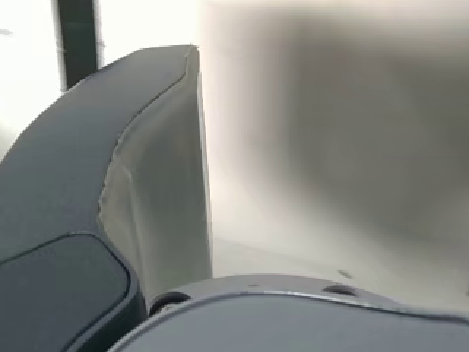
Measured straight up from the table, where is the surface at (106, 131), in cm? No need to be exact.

It's 12 centimeters up.

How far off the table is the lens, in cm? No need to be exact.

The camera is at 19 centimeters.

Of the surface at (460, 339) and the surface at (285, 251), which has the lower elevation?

The surface at (285, 251) is lower.

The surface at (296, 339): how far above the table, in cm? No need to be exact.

It's 16 centimeters up.

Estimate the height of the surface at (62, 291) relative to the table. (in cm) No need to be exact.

Its height is 15 centimeters.

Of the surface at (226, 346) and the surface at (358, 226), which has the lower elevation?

It's the surface at (358, 226).

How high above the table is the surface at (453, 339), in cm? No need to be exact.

Its height is 15 centimeters.

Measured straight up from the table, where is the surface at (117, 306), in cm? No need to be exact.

It's 15 centimeters up.

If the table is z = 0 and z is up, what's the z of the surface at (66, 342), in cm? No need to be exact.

It's 16 centimeters up.

